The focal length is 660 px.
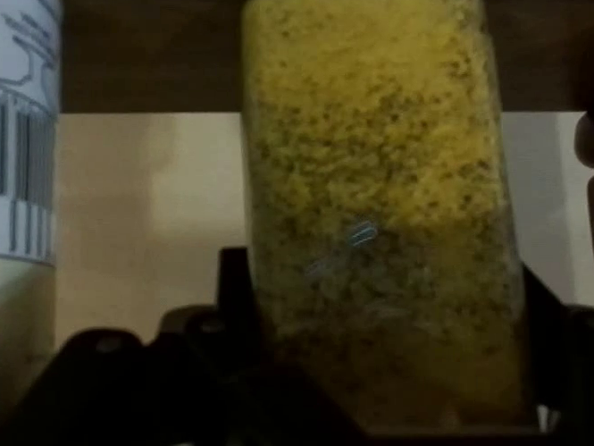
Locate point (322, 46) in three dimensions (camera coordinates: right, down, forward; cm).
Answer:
(0.5, -3.8, 14.3)

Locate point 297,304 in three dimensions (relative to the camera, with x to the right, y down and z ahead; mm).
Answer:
(0, 16, 131)

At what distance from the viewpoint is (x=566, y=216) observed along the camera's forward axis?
0.352m

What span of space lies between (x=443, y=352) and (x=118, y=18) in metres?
0.116

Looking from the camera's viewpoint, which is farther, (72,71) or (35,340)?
(72,71)

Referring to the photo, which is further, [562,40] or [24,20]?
[562,40]

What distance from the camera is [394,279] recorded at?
5.20 inches

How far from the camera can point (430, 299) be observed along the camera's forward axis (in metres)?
0.131

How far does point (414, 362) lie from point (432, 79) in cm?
5.8

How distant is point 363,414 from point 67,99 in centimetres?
15.4

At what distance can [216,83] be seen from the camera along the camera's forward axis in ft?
0.705

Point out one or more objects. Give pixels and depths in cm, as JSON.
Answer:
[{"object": "bottle", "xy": [374, 110], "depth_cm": 13.9}]

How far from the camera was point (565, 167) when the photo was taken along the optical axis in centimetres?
35.4

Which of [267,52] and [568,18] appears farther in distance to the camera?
[568,18]

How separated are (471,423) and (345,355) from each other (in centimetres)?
2.7

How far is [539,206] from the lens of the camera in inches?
13.76

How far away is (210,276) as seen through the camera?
0.343 meters

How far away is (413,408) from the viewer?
12.7 cm
